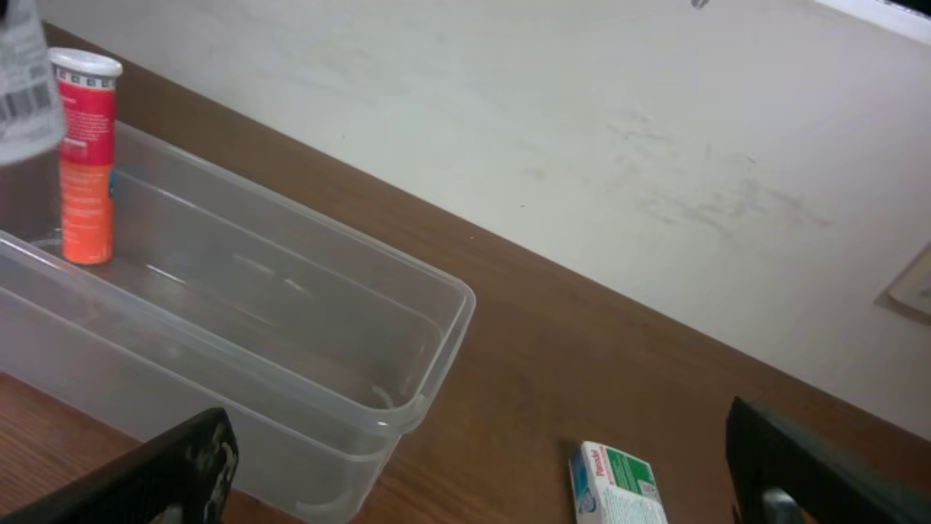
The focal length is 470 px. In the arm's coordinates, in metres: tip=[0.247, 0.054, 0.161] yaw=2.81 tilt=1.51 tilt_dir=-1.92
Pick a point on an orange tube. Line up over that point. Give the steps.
Orange tube: pixel (89, 72)
Spot straight below the gripper: below the picture
Error right in the picture ≈ -0.220 m
Error up in the picture ≈ 0.221 m
Picture right, in the arm's axes = (cos(yaw), sin(yaw)) = (cos(2.81), sin(2.81)) = (-0.946, 0.326)
Picture up, in the arm's axes = (-sin(yaw), cos(yaw)) = (-0.326, -0.946)
Move = error right * picture right + error up * picture up = -0.220 * (-0.946, 0.326) + 0.221 * (-0.326, -0.946) = (0.136, -0.281) m
Goal = tip + move = (0.247, 0.054) + (0.136, -0.281) = (0.383, -0.227) m
Distance to move = sqrt(0.136^2 + (-0.281)^2) = 0.312 m
Lined up before moving (within 0.02 m)? 0.312 >= 0.02, so no
